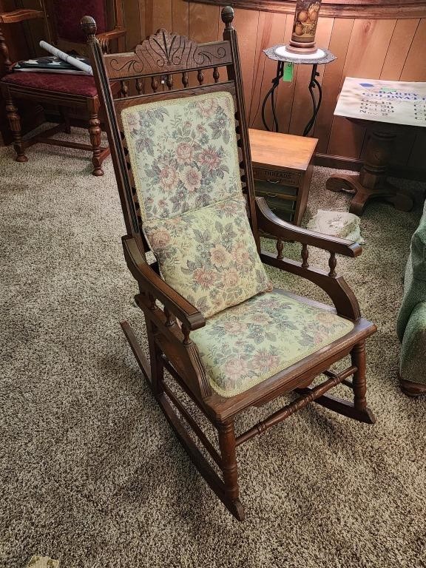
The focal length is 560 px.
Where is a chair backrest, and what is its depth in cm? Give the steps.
Position in the image: (171, 84)
Endpoints: (146, 248), (166, 31)
Size in the image = √((166 − 146)² + (248 − 31)²) = 218 px
Real size ≈ 63.2 cm
Distance from the camera = focal length × real size ÷ size in the image = 560 × 63.2 ÷ 218 = 162.3 cm
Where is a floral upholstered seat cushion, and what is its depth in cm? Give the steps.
Position in the image: (263, 339)
Endpoints: (203, 360), (339, 316)
Size in the image = √((339 − 203)² + (360 − 316)²) = 143 px
Real size ≈ 40.3 cm
Distance from the camera = focal length × real size ÷ size in the image = 560 × 40.3 ÷ 143 = 157.8 cm
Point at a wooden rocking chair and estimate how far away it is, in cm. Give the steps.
Position in the image: (218, 254)
Endpoints: (151, 36), (240, 517)
Size in the image = √((240 − 151)² + (517 − 36)²) = 489 px
Real size ≈ 141.8 cm
Distance from the camera = focal length × real size ÷ size in the image = 560 × 141.8 ÷ 489 = 162.4 cm
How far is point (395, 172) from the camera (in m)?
3.38
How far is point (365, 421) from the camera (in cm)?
181.5
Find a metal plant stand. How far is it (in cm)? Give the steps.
Position in the image: (310, 86)
Endpoints: (277, 132), (304, 57)
Size in the image = √((304 − 277)² + (132 − 57)²) = 80 px
Real size ≈ 40.3 cm
Distance from the camera = focal length × real size ÷ size in the image = 560 × 40.3 ÷ 80 = 282.1 cm
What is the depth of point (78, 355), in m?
2.05
